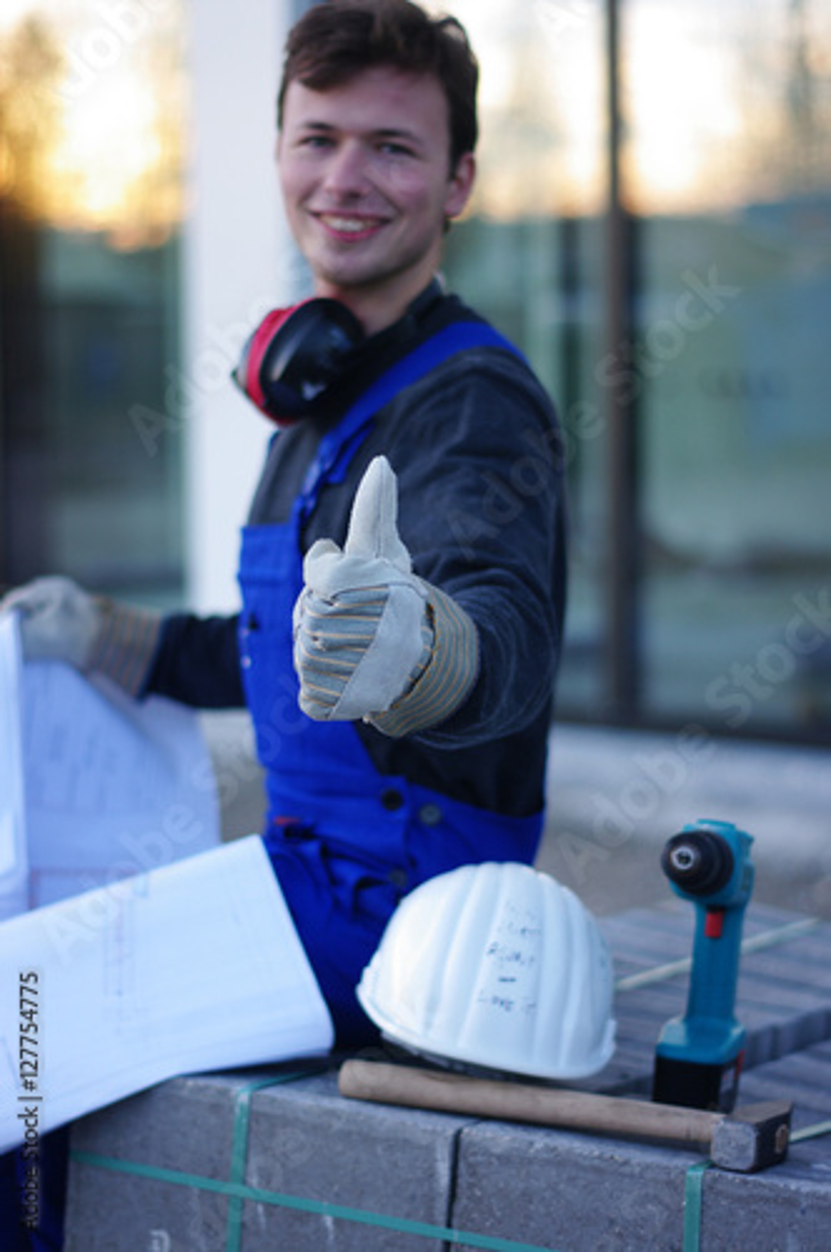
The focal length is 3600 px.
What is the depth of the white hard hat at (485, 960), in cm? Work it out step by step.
Edge pixels: (357, 989), (613, 989)
Physical span parallel to the image plane ≈ 19.1 cm
Apparent span = 613 − 357 = 256 px
Distance from the camera = focal length × physical span ÷ apparent span = 3600 × 19.1 ÷ 256 = 268.6 cm
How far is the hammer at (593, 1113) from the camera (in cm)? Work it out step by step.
Edge pixels: (340, 1093), (790, 1139)
Physical span parallel to the image plane ≈ 33.1 cm
Apparent span = √((790 − 340)² + (1139 − 1093)²) = 452 px
Distance from the camera = focal length × physical span ÷ apparent span = 3600 × 33.1 ÷ 452 = 263.6 cm
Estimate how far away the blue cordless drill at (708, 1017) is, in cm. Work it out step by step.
Edge pixels: (711, 821), (701, 1109)
Physical span parallel to the image plane ≈ 22.2 cm
Apparent span = √((711 − 701)² + (1109 − 821)²) = 288 px
Distance from the camera = focal length × physical span ÷ apparent span = 3600 × 22.2 ÷ 288 = 277.5 cm
